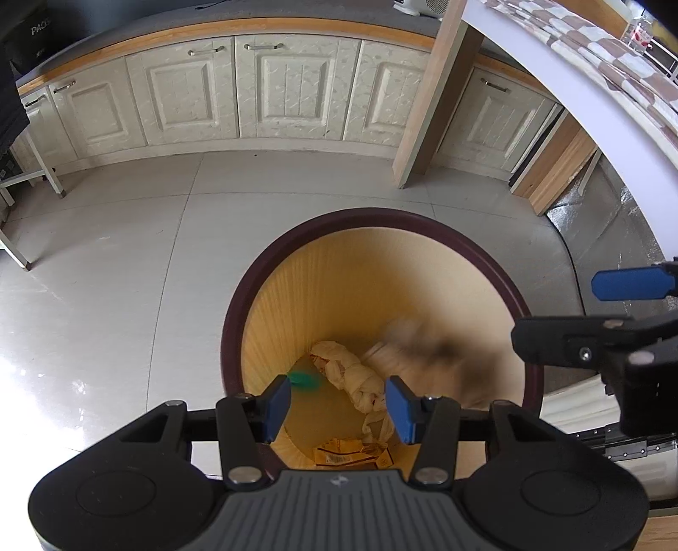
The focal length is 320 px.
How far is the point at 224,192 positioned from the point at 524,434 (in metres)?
0.997

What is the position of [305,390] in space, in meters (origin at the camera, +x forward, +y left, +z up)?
(0.435, 0.046, -0.114)

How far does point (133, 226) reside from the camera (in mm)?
803

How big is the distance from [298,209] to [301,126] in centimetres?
30.3

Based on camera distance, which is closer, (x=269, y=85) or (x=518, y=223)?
(x=269, y=85)

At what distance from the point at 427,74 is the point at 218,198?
0.721 metres

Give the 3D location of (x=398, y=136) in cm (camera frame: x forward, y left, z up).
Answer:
(95.6, -20.6, 59.3)

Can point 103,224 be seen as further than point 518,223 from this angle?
No

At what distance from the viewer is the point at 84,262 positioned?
28.71 inches

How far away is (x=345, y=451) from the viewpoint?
1.221ft

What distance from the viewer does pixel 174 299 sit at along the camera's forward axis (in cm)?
72.9

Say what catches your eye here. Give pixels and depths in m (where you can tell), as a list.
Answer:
- wooden post [428, 106]: 0.698 m
- teal cap [303, 380]: 0.441 m
- yellow wrapper [348, 456]: 0.365 m
- checkered cloth [593, 55]

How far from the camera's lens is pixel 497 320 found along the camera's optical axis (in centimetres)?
26.7

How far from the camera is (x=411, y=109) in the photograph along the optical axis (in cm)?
84.7

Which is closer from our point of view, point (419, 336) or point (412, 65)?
point (419, 336)

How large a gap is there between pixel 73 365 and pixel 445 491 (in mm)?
917

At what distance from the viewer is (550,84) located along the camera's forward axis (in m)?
0.272

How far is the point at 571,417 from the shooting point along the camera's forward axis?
0.398m
